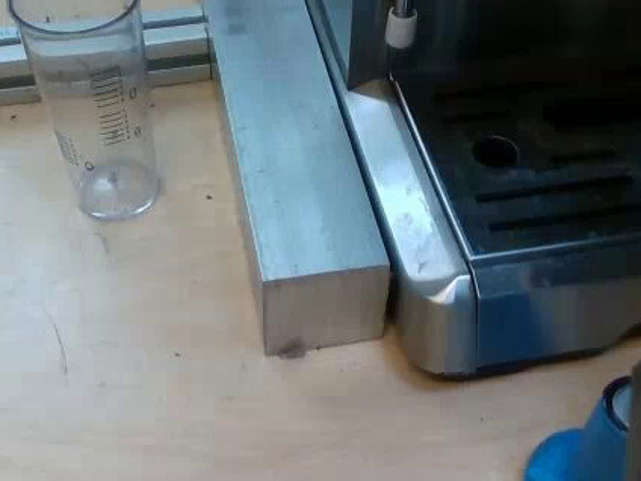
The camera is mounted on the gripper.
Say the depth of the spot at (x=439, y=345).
~14.3 inches

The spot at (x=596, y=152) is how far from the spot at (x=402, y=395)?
~5.1 inches

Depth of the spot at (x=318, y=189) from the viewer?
~15.0 inches

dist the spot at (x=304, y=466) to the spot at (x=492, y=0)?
~8.3 inches

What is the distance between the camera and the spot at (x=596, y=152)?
~15.4 inches

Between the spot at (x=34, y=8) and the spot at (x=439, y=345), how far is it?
~8.6 inches

